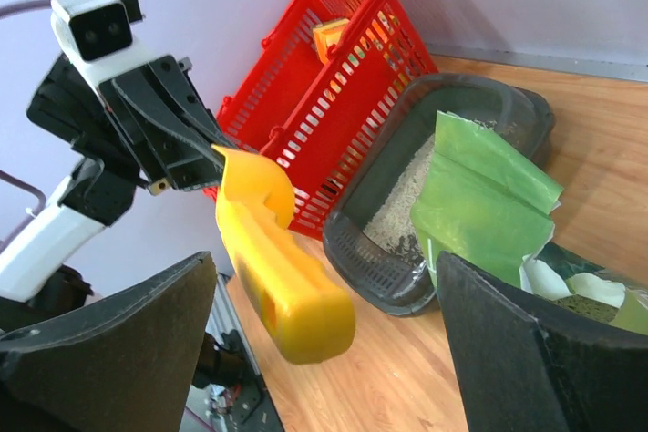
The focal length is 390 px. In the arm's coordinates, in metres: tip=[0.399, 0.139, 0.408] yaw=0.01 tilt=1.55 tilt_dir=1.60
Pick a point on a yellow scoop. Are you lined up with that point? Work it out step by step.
Yellow scoop: pixel (304, 306)
Where the gripper would land if lowered vertically: (310, 258)
Error right in the picture ≈ 0.019 m
Error up in the picture ≈ -0.032 m
Picture right, in the arm's axes = (cos(yaw), sin(yaw)) = (cos(0.01), sin(0.01)) = (1.000, 0.010)
Picture up, in the arm's axes = (-sin(yaw), cos(yaw)) = (-0.010, 1.000)
Move = error right × picture right + error up × picture up = 0.019 × (1.000, 0.010) + (-0.032) × (-0.010, 1.000) = (0.019, -0.032) m
Goal = tip + move = (0.399, 0.139) + (0.019, -0.032) = (0.418, 0.107) m
Distance to move = √(0.019² + (-0.032)²) = 0.037 m
Lined up (within 0.02 m)? 0.037 ≥ 0.02, so no
